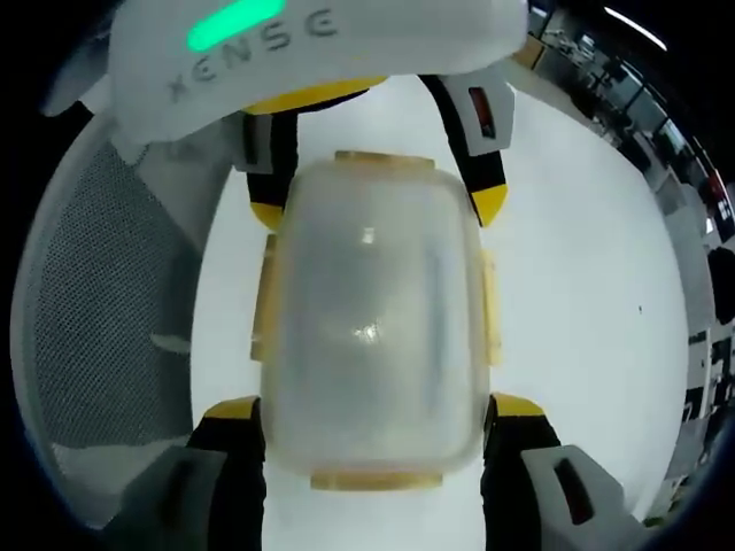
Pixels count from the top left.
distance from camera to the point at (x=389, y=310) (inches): 4.5
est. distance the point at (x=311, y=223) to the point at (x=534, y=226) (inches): 9.4
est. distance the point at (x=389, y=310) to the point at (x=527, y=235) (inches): 7.8
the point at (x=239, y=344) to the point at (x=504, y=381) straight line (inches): 8.7
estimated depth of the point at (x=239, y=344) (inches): 6.6
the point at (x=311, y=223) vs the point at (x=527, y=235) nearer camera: point at (x=311, y=223)
